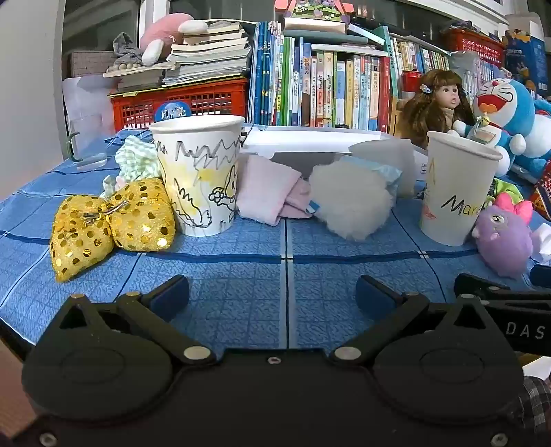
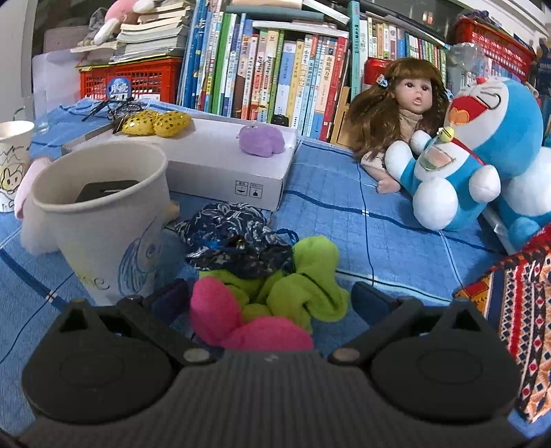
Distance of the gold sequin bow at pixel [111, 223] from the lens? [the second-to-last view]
158 millimetres
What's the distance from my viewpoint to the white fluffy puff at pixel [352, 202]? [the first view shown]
191 millimetres
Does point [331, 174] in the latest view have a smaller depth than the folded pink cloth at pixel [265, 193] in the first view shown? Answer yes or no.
no
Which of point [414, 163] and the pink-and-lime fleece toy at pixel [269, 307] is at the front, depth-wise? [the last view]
the pink-and-lime fleece toy at pixel [269, 307]
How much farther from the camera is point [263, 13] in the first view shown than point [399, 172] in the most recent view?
360 millimetres
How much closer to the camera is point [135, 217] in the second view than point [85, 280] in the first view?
44 millimetres
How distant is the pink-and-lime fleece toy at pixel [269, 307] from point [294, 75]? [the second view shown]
508 millimetres
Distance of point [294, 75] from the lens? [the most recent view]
489 millimetres
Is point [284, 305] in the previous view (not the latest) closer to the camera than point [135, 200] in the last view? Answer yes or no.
no
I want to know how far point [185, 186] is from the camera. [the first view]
177 millimetres
